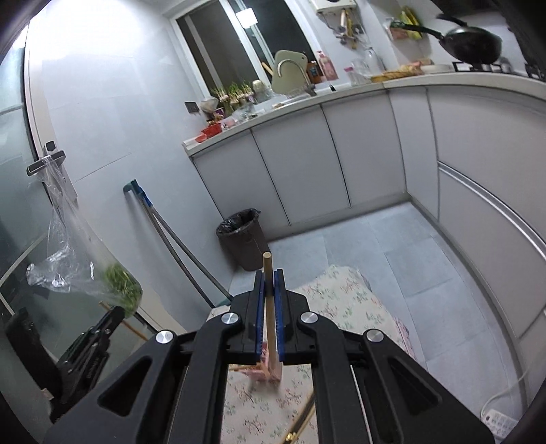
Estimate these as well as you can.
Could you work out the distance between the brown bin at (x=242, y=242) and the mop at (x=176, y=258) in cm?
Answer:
I get 45.0 cm.
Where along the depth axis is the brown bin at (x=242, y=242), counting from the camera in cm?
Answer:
Somewhere near 114.0 cm.
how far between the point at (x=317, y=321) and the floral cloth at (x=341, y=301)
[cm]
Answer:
Roughly 51.7 cm in a straight line.
